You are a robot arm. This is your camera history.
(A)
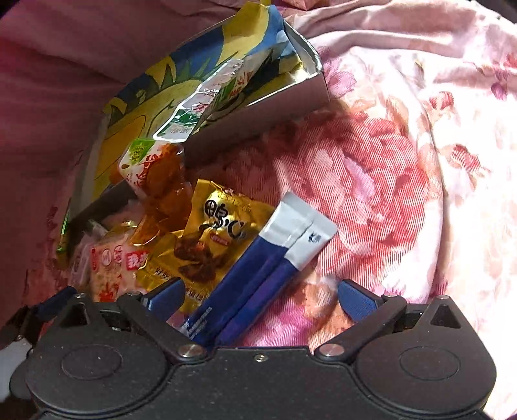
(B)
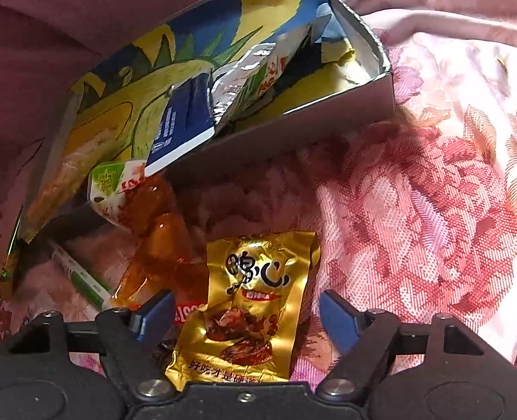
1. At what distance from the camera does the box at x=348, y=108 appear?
6.7 inches
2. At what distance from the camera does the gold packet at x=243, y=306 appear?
6.1 inches
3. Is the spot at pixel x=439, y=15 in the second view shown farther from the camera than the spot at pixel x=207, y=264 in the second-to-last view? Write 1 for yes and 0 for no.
1
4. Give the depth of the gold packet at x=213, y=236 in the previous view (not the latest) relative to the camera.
6.4 inches
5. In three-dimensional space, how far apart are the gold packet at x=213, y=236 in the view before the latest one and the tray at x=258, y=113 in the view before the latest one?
4.0 inches
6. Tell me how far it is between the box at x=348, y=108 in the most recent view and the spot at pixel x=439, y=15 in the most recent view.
6.3 inches
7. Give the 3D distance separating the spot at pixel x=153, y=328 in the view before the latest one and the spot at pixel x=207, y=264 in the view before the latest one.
4.0 inches
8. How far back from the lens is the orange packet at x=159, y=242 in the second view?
6.8 inches
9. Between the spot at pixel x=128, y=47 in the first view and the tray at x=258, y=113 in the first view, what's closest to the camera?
the tray at x=258, y=113 in the first view
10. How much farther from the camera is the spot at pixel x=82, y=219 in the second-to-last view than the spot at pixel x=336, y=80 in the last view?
1.6 inches
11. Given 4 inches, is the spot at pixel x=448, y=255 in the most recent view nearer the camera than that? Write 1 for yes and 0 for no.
0
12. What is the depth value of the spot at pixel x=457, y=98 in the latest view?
6.7 inches
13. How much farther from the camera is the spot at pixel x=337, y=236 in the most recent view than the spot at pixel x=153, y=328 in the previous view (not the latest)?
4.0 inches
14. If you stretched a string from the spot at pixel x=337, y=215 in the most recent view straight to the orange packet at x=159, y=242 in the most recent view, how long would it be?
4.0 inches
